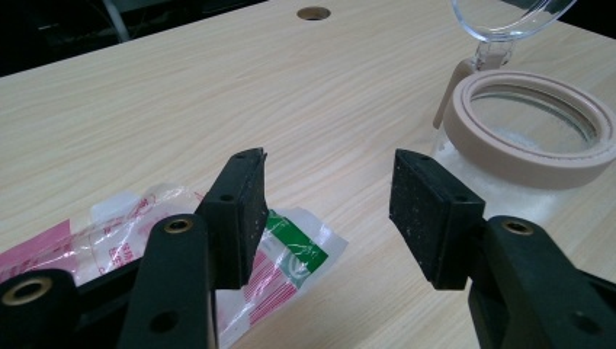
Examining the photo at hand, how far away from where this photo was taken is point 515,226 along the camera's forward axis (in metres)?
0.072

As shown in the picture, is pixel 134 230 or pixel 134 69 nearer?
pixel 134 230

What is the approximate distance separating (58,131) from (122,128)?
0.061 meters

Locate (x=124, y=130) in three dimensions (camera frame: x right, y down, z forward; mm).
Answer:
(-172, -41, 296)

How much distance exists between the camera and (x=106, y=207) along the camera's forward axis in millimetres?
232

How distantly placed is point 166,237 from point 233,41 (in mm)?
391

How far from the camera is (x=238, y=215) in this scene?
7.8 cm

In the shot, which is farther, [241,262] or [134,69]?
[134,69]

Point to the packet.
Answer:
[279, 255]

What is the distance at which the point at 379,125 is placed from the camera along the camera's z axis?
29.5 cm

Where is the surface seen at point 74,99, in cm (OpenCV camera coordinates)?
(-24.5, -7.8, 33.0)

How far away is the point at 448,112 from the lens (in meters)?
0.169

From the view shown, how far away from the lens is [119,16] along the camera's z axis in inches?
53.50

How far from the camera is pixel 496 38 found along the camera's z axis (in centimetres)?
17.7

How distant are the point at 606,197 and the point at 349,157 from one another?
19.7 centimetres

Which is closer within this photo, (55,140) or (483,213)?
(483,213)

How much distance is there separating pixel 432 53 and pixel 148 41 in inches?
14.32

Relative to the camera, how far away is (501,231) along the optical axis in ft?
0.226
